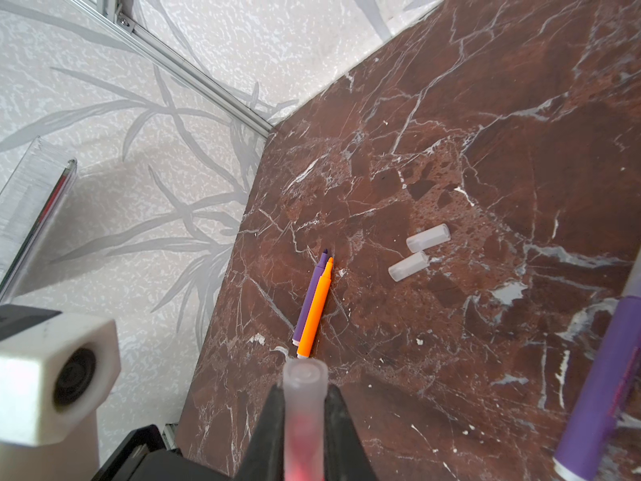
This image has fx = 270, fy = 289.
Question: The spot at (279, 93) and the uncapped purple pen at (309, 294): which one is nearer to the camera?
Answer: the uncapped purple pen at (309, 294)

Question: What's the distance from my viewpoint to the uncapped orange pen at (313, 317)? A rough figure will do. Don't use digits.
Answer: three hundred thirty-eight millimetres

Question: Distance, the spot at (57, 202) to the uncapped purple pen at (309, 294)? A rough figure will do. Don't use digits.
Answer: four hundred twenty-four millimetres

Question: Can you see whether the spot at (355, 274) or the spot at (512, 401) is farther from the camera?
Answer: the spot at (355, 274)

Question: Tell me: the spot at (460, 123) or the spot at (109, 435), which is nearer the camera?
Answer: the spot at (460, 123)

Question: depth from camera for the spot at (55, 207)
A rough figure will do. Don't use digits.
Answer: four hundred millimetres

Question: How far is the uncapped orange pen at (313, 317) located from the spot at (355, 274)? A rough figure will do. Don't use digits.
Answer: seventy-two millimetres

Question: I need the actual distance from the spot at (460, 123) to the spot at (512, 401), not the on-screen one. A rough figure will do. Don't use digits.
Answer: two hundred thirty-nine millimetres

